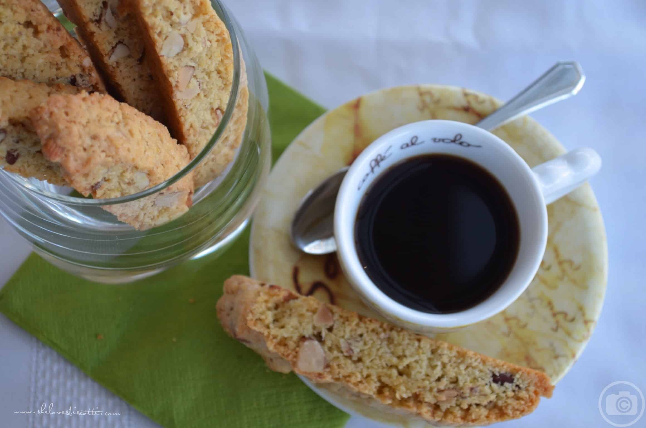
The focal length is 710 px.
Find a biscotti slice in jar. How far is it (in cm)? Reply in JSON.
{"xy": [114, 156], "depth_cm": 17.2}
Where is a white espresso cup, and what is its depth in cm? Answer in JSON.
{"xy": [493, 161], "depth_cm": 22.0}
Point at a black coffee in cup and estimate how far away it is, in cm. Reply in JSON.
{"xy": [437, 233], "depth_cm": 23.2}
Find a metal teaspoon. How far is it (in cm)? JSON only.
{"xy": [519, 105], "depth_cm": 24.1}
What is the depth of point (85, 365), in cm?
24.1
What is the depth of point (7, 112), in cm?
17.0
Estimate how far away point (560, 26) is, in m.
0.287
